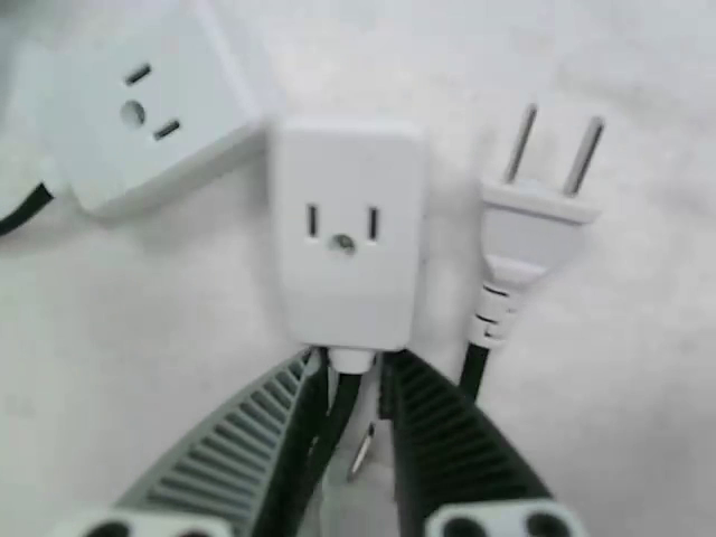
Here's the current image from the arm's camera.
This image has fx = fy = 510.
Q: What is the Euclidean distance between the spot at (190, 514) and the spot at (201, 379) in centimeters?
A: 5.6cm
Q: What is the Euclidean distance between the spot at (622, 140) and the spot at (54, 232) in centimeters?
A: 13.6cm
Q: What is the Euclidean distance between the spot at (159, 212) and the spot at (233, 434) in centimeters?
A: 5.9cm
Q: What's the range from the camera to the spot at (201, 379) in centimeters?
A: 13.6cm
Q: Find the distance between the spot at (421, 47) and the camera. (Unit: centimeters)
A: 10.8cm
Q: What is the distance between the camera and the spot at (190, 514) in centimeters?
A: 8.3cm
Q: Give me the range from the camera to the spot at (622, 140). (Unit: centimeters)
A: 10.5cm
